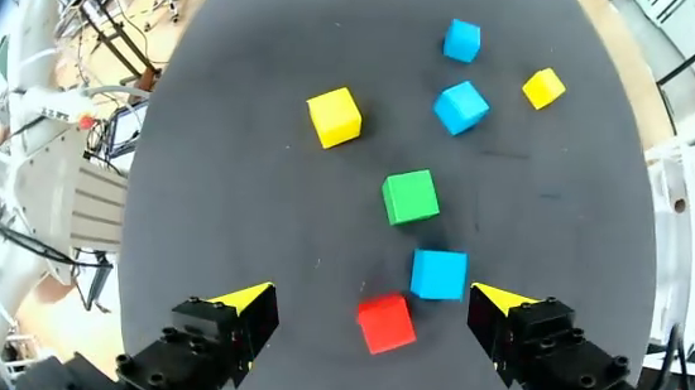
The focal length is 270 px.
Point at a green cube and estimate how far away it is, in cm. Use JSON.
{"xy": [408, 193], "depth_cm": 16.9}
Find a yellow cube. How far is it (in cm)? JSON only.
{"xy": [336, 118], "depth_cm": 17.7}
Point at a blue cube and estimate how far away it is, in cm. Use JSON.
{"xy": [440, 271], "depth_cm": 16.0}
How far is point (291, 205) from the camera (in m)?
0.19
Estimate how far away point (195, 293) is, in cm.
16.5
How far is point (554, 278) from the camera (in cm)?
19.5
